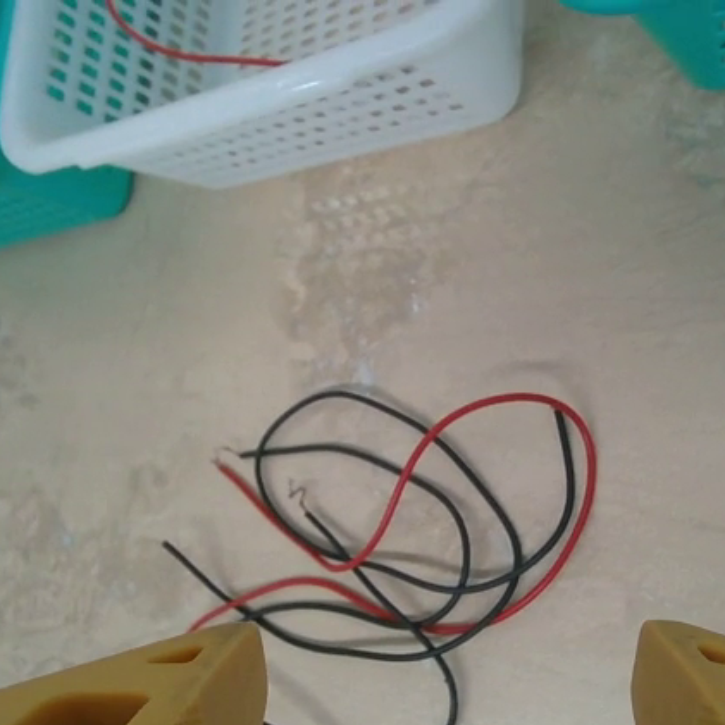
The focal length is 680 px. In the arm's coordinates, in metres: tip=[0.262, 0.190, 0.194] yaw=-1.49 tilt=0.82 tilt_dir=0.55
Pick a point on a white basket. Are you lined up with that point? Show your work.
White basket: at (383, 73)
Going straight down, the gripper lands at: (664, 605)
Offset right in the image ~ -0.063 m
Offset up in the image ~ 0.178 m
Image right, in the arm's axes = (cos(yaw), sin(yaw)) = (cos(-1.49), sin(-1.49)) = (0.081, -0.997)
Image up, in the arm's axes = (-sin(yaw), cos(yaw)) = (0.997, 0.081)
Move = offset right * image right + offset up * image up = -0.063 * (0.081, -0.997) + 0.178 * (0.997, 0.081) = (0.172, 0.077) m
Target = tip + move = (0.262, 0.190) + (0.172, 0.077) = (0.434, 0.267) m
Length of the move = sqrt(0.172**2 + 0.077**2) = 0.188 m
Lined up (within 0.02 m)? 0.188 >= 0.02, so no
